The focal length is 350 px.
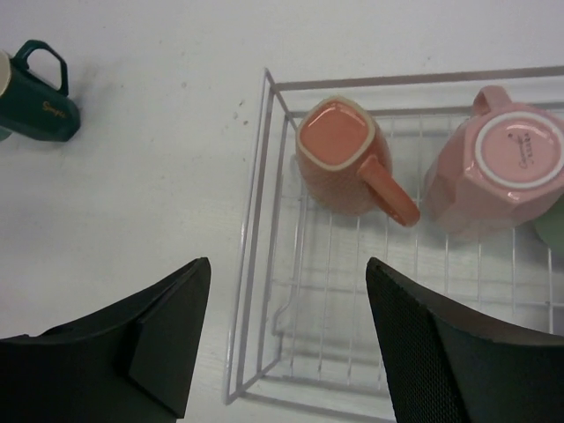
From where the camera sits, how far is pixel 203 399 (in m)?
0.375

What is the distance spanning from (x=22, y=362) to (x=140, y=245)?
404 mm

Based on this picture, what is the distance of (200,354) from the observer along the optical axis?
384mm

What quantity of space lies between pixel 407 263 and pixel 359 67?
0.229 meters

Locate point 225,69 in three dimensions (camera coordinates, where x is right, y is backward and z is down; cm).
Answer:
(-8.2, -44.1, -18.9)

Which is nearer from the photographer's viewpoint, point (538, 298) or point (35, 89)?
point (538, 298)

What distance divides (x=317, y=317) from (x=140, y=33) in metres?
0.454

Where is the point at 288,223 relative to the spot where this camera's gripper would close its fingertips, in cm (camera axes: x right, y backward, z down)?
(0.1, -23.7, -1.1)

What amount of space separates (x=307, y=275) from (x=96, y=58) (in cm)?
43.7

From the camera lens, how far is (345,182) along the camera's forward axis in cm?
24.6

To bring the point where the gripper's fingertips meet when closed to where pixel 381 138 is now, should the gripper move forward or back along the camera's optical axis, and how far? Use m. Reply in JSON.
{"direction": "forward", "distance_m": 0.090}

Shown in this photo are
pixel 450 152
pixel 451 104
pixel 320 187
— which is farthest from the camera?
pixel 451 104

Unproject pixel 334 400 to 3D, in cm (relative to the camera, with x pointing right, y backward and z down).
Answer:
(4.5, -34.4, 18.4)

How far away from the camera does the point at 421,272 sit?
34.5 centimetres

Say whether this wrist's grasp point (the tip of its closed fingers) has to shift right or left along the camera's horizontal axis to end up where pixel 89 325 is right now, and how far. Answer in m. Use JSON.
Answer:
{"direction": "left", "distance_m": 0.043}

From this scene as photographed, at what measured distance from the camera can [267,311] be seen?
37.5cm

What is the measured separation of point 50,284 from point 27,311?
4.8cm

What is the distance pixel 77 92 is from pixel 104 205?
0.183m

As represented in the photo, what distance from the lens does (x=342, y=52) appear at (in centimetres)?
40.7

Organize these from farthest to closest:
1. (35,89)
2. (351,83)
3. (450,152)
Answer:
(35,89) > (351,83) > (450,152)

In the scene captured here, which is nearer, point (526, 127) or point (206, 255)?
point (526, 127)

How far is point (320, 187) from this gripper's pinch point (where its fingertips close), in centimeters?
12.3

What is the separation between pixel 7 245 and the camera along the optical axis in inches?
18.75

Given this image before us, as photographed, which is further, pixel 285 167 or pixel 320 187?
pixel 285 167

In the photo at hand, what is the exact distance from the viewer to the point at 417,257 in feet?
1.140

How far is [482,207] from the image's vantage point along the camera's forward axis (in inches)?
8.41

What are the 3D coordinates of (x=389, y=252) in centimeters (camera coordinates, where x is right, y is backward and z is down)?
(10.3, -35.5, 3.6)
